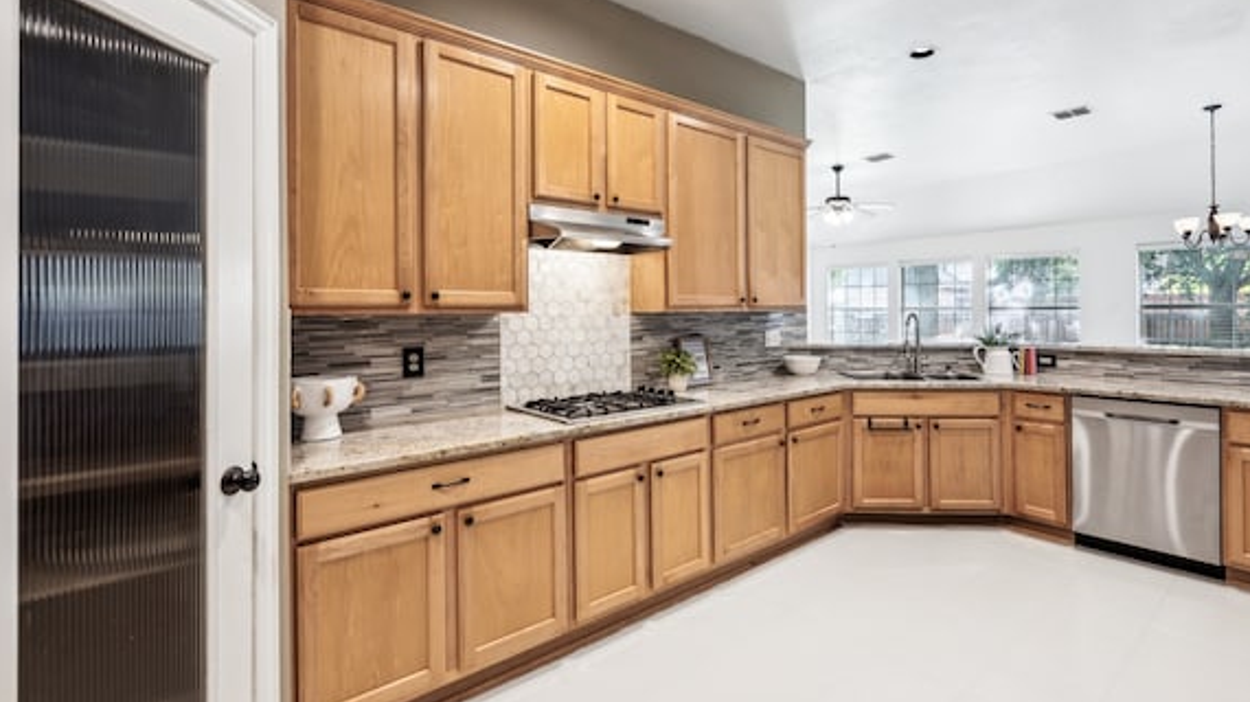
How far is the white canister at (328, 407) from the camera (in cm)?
216.0
